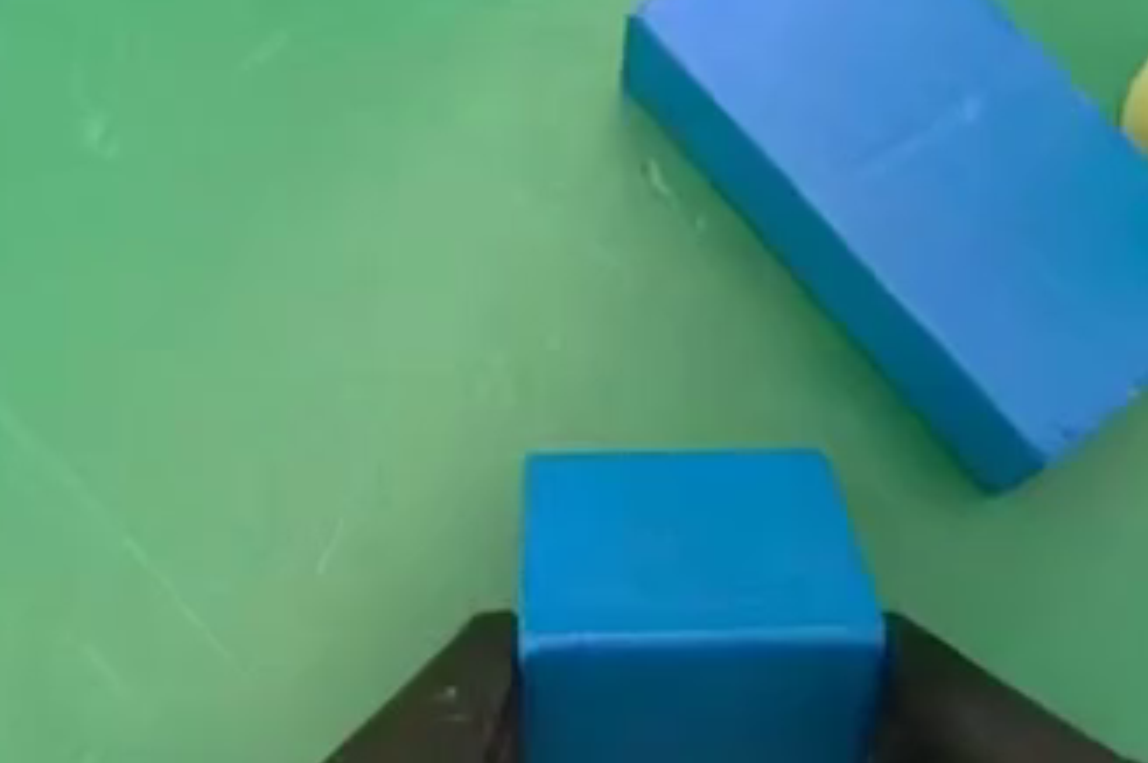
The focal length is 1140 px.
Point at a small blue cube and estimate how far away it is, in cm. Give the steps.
Position in the image: (698, 652)
Opposite edges: (519, 663), (880, 663)
Apparent size = 880 − 519 = 361 px
Physical size ≈ 3.0 cm
Distance = focal length × physical size / apparent size = 1140 × 3.0 / 361 = 9.5 cm
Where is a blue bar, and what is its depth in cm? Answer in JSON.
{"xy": [936, 180], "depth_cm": 10.7}
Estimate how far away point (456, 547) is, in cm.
11.4
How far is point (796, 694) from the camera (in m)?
0.099
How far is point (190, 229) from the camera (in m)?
0.118
